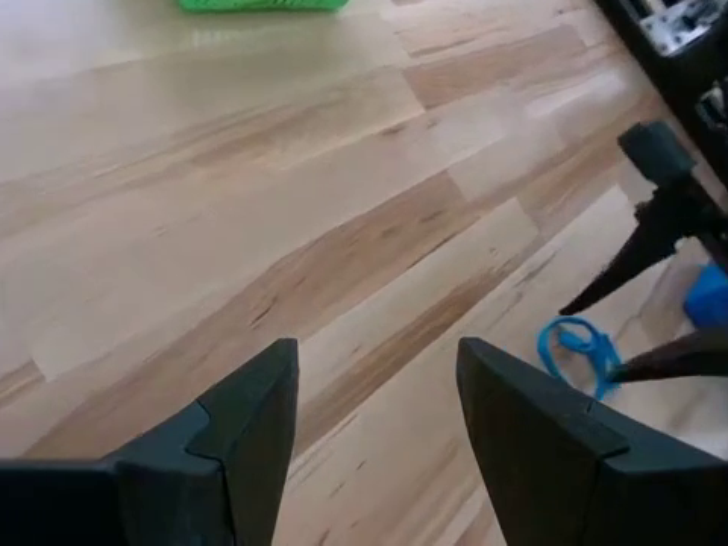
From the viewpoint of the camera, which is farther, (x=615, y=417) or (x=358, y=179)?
(x=358, y=179)

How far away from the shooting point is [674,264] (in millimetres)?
474

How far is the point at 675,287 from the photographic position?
1.508 feet

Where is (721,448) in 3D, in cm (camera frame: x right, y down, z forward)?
(28.8, 14.1, 40.5)

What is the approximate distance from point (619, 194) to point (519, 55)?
161 millimetres

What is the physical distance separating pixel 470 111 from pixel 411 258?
159 millimetres

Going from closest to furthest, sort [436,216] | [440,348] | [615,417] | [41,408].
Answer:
[615,417] → [41,408] → [440,348] → [436,216]

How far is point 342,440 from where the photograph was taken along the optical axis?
0.814 feet

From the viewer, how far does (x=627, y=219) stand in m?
0.462

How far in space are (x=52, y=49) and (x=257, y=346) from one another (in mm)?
185

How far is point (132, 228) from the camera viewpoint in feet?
0.761

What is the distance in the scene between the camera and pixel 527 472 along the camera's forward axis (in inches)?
3.06

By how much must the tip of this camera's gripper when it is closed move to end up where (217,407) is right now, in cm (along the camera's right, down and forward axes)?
(-2.6, 0.0, -4.0)

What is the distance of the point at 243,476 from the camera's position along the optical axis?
0.211 feet

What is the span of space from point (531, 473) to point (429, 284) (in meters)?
0.239

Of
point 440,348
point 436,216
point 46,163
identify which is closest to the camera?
point 46,163

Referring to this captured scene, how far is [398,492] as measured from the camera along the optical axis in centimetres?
25.3

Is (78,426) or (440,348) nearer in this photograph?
(78,426)

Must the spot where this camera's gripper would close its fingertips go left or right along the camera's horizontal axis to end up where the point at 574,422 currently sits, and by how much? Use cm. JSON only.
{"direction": "right", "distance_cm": 2.4}

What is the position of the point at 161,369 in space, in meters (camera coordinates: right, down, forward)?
(-0.091, 0.043, 0.217)

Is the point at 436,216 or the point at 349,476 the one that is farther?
the point at 436,216

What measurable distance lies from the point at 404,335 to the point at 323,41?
212 millimetres

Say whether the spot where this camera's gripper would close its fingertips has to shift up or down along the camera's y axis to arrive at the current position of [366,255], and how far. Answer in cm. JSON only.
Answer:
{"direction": "up", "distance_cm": 3.0}

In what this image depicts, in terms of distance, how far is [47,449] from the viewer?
7.29 inches

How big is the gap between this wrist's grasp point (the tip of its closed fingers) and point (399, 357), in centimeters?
17.6

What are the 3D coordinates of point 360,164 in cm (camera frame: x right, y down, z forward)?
(-0.3, -7.0, 32.0)

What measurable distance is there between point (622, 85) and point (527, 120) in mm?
203
